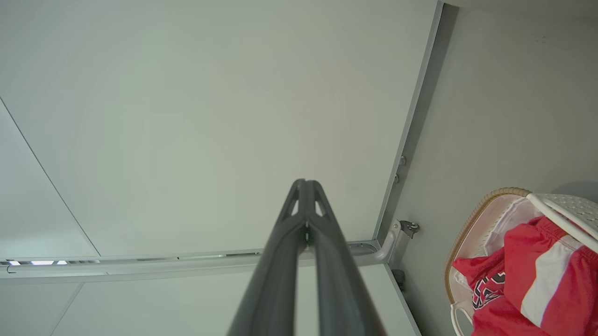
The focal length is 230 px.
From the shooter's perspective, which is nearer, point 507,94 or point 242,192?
point 507,94

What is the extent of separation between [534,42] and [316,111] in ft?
1.603

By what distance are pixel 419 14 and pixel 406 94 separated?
205mm

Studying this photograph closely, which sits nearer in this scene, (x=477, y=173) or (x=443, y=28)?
(x=477, y=173)

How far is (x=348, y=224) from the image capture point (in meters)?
0.952

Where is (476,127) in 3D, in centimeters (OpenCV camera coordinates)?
(44.0, -9.8, 55.5)

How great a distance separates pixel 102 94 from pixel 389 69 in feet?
2.568

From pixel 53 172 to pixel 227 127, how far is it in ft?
1.899

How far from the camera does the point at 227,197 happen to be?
0.814 m

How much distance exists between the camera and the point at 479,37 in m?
0.533

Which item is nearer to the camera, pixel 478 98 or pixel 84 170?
pixel 478 98

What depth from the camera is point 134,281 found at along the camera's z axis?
0.799 meters

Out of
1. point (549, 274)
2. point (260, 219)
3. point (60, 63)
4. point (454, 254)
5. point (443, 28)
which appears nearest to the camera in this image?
point (549, 274)

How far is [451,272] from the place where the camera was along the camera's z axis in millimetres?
467

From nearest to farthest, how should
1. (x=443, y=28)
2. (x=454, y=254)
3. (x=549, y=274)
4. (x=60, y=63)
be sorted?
(x=549, y=274) → (x=454, y=254) → (x=60, y=63) → (x=443, y=28)

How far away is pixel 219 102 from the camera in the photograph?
644mm

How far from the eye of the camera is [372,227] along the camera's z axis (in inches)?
38.45

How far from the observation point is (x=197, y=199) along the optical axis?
80.4 centimetres

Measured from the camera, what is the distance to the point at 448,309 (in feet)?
2.170

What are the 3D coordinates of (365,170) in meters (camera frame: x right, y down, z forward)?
(0.239, 0.012, 0.817)

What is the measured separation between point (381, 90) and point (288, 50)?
29.1 centimetres

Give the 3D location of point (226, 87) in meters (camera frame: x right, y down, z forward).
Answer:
(-0.196, -0.220, 0.626)

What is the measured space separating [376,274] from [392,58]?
73.9 cm
